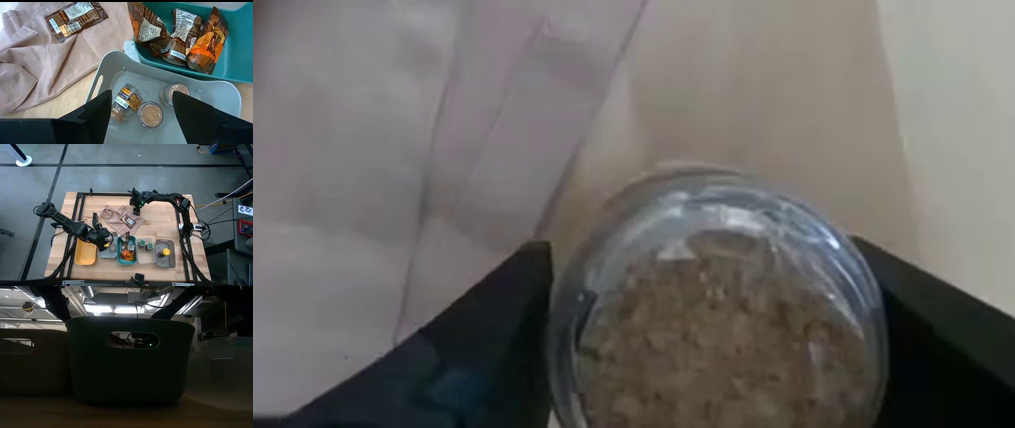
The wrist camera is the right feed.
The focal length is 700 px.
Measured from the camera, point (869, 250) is 103 mm away.
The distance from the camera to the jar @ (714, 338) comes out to 74 mm.
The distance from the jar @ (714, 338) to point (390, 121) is 78 mm.
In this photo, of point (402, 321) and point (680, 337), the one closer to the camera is point (680, 337).
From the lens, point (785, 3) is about 127 mm away.
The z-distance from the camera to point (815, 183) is 130 mm.
